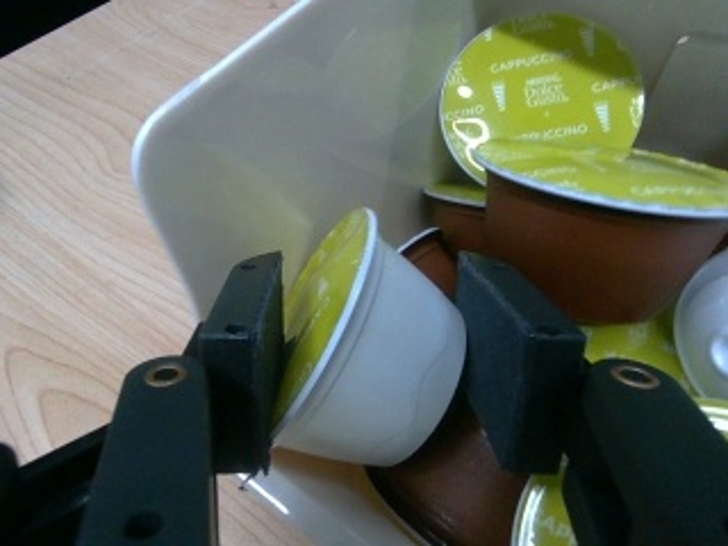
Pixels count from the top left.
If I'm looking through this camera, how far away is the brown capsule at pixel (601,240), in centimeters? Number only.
9.3
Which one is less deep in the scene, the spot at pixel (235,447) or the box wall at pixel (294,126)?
spot at pixel (235,447)
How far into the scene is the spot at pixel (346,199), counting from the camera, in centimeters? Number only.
13.0
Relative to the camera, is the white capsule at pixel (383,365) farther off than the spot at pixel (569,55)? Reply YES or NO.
NO.
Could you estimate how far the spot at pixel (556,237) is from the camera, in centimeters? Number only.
9.8
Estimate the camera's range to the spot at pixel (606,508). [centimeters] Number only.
6.4
